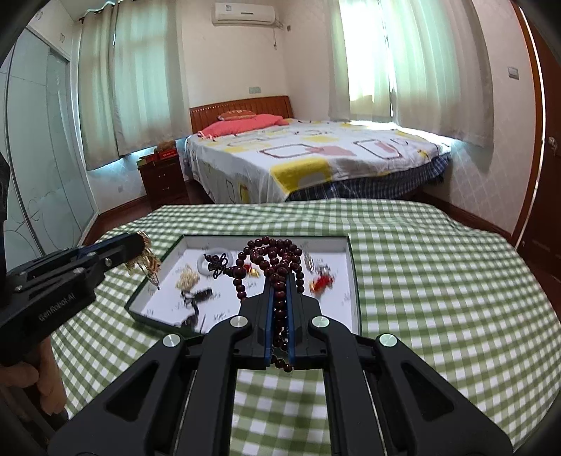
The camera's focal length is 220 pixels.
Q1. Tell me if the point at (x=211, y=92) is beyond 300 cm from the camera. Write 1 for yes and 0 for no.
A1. 0

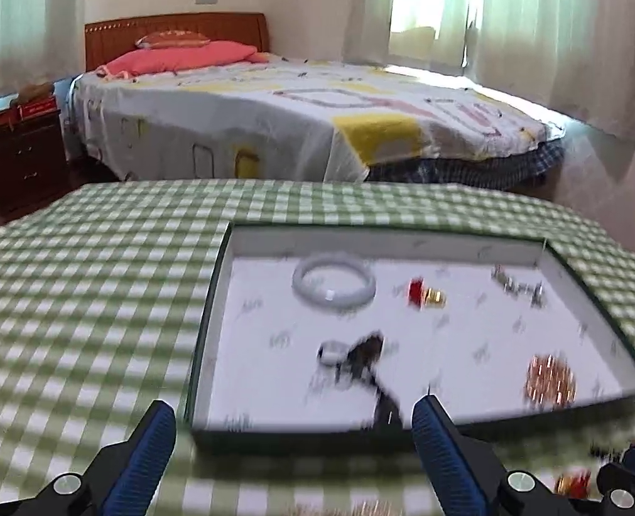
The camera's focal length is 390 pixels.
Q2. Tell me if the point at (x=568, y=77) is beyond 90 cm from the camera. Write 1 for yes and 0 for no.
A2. 1

